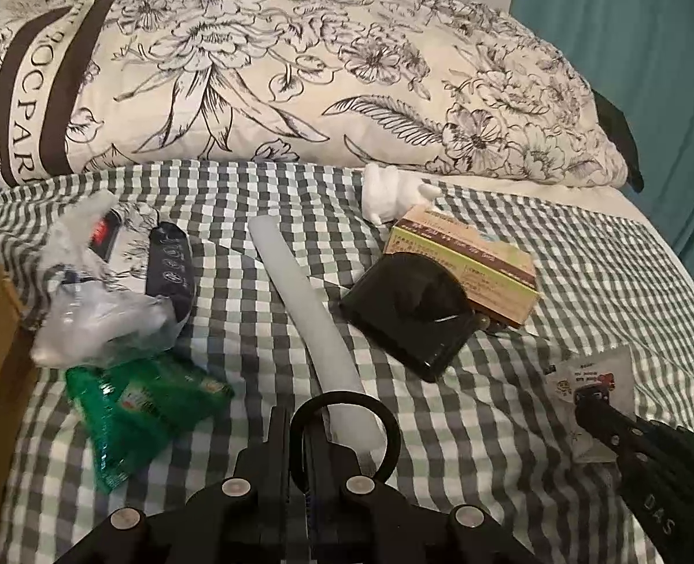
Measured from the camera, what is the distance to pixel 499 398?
0.635ft

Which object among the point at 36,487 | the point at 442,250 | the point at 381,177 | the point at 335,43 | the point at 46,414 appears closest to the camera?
the point at 36,487

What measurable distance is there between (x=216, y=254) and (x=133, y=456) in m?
0.155

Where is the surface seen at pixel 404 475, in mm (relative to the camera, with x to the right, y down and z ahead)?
(31, 92, 153)

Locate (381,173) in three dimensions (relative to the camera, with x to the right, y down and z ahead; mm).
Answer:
(31, -92, 294)

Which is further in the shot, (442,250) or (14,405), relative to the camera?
(442,250)

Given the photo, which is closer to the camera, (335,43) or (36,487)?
(36,487)

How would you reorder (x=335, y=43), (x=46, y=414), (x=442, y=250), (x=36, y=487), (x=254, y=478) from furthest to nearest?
1. (x=335, y=43)
2. (x=442, y=250)
3. (x=46, y=414)
4. (x=36, y=487)
5. (x=254, y=478)

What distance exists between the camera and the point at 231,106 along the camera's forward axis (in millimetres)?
298

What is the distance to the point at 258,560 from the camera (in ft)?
0.189

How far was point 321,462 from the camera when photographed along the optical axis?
86 mm

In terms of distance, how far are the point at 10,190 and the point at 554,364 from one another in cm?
55.9

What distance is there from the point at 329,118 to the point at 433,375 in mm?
260

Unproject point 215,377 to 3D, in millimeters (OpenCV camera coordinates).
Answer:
(-68, 49, 172)

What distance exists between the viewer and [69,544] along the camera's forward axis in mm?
89

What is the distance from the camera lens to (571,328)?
10.03 inches

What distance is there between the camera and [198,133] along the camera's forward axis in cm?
29.6

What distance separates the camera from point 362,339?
0.690 ft

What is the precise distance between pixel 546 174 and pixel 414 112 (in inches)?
9.09

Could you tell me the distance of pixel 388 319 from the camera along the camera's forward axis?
20.0 cm

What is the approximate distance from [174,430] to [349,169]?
29.7cm

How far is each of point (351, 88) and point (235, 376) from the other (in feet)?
0.987

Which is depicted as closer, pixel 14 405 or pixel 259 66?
pixel 14 405
